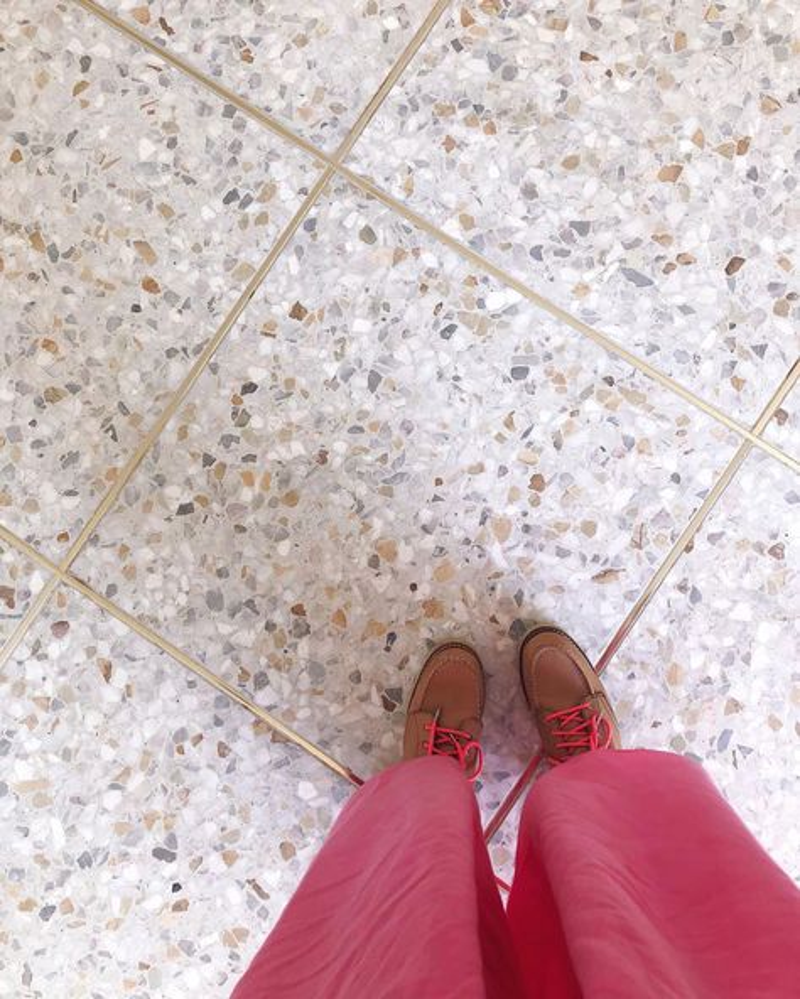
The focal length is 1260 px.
Compute the depth of the white terrazzo tile seen at x=400, y=490 in camera coordinates.
approx. 153 cm
The boot laces seen at x=454, y=748 from the white terrazzo tile seen at x=400, y=490, distance?
approx. 32 cm
Please tell me the depth of the tan leather boot seen at x=566, y=696 as seen from the camera.
approx. 149 cm
